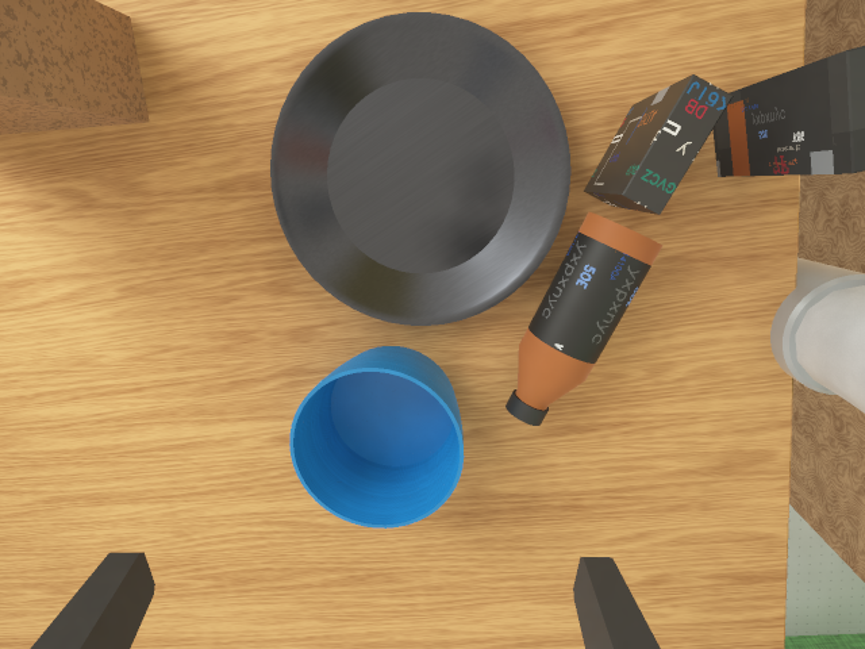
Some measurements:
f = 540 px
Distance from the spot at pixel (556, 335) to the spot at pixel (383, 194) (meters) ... 0.164 m
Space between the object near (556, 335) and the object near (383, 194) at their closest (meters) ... 0.012 m
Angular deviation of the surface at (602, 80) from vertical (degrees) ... 90°
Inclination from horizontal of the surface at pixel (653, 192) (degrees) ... 0°
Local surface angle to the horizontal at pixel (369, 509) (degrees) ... 86°
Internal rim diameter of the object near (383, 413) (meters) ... 0.117 m
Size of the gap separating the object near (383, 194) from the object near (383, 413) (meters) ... 0.021 m
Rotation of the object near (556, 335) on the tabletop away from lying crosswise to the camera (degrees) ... 66°
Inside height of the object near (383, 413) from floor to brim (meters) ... 0.070 m
